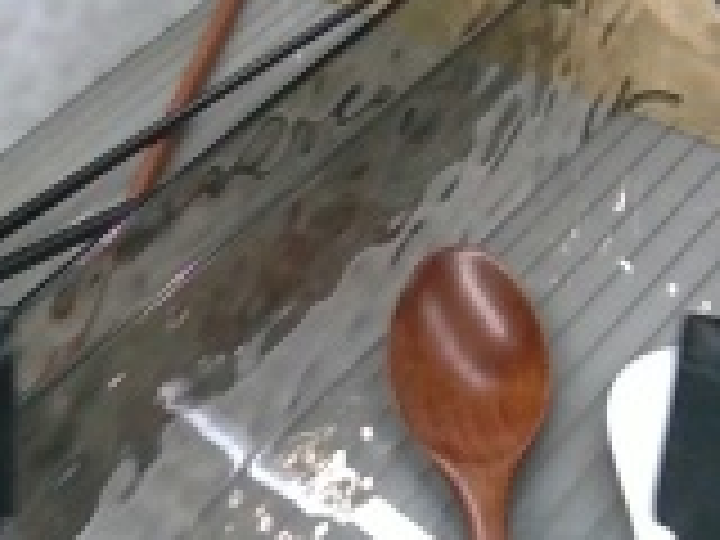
Between pixel <119, 11> and the wooden spoon at <470, 366>, the distance is twenty-two centimetres.
In the real scene, pixel <447, 141> and pixel <92, 263> are separated by ten centimetres, point to point.
Comparing pixel <573, 24> and the wooden spoon at <470, 366>, the more distant object is pixel <573, 24>.
A string stretched from pixel <38, 357> to pixel <650, 164> would measure twenty centimetres.
Pixel <447, 141> sits deeper in the scene than pixel <92, 263>, by five centimetres.
